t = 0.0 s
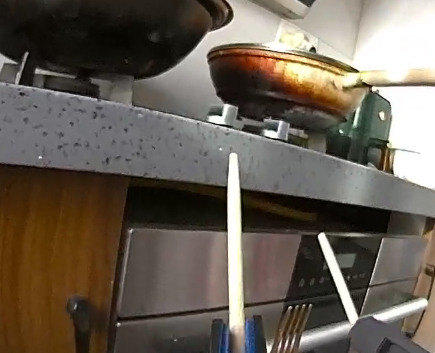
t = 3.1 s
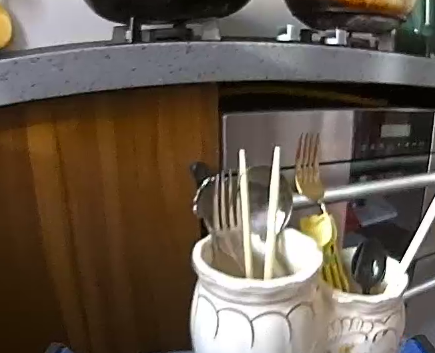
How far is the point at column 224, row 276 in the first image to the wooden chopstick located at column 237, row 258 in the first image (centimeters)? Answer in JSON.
{"result_cm": 22.9}
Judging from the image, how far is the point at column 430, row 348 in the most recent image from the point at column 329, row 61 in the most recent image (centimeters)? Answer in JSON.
{"result_cm": 44.8}
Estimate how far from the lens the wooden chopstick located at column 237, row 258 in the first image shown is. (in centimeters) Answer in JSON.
{"result_cm": 14.8}
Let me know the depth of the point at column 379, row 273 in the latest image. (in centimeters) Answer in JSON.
{"result_cm": 31.7}
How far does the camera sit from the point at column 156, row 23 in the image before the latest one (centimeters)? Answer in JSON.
{"result_cm": 47.5}
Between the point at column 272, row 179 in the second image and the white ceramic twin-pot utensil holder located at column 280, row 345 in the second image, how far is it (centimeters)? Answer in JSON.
{"result_cm": 11.6}
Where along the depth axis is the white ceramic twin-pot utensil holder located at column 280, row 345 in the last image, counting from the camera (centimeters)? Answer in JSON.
{"result_cm": 23.9}
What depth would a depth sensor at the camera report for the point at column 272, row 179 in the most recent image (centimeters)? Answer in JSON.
{"result_cm": 29.1}
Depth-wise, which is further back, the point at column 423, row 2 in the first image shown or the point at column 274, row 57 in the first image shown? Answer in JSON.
{"result": "point at column 423, row 2 in the first image shown"}
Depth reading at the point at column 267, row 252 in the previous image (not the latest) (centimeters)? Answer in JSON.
{"result_cm": 40.1}
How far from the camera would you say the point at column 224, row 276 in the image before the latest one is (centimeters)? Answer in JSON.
{"result_cm": 36.9}
